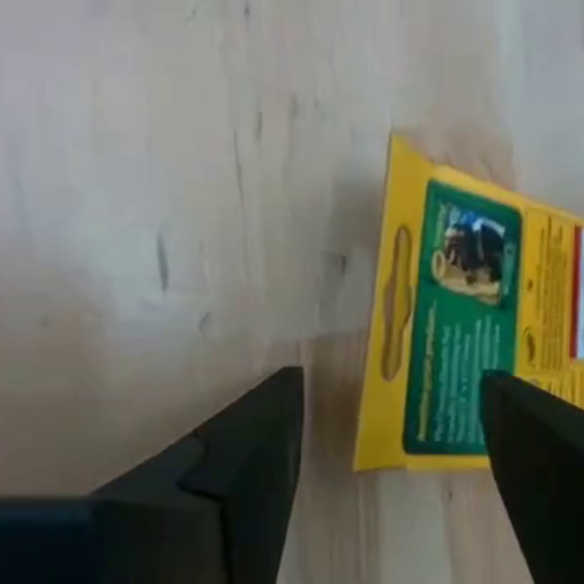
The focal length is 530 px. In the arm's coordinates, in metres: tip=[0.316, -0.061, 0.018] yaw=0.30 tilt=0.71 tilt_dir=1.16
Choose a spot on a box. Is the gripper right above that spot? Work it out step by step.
Box: pixel (515, 291)
Where the gripper would land: (391, 388)
Offset right in the image ≈ 0.039 m
Offset up in the image ≈ 0.025 m
Image right, in the arm's axes = (cos(yaw), sin(yaw)) = (cos(0.30), sin(0.30)) = (0.955, 0.296)
Image up, in the arm's axes = (-sin(yaw), cos(yaw)) = (-0.296, 0.955)
Move = offset right × image right + offset up × image up = 0.039 × (0.955, 0.296) + 0.025 × (-0.296, 0.955) = (0.030, 0.035) m
Goal = tip + move = (0.316, -0.061) + (0.030, 0.035) = (0.346, -0.026) m
Distance to move = √(0.030² + 0.035²) = 0.046 m
Lined up (within 0.02 m)? 0.046 ≥ 0.02, so no
